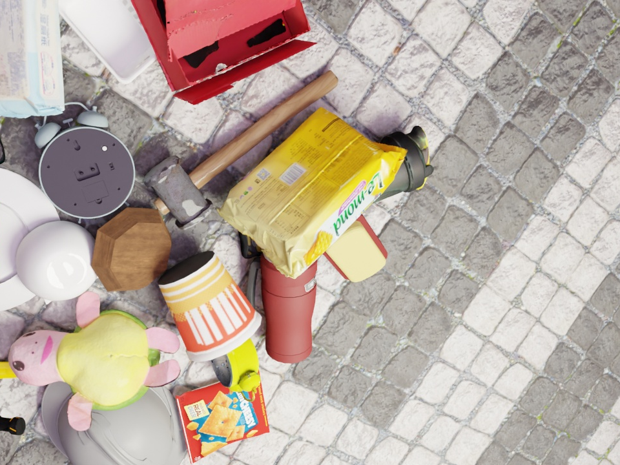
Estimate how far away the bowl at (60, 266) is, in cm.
81.1
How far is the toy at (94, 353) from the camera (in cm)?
83.7
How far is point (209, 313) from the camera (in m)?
0.811
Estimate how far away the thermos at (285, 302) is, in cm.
91.2
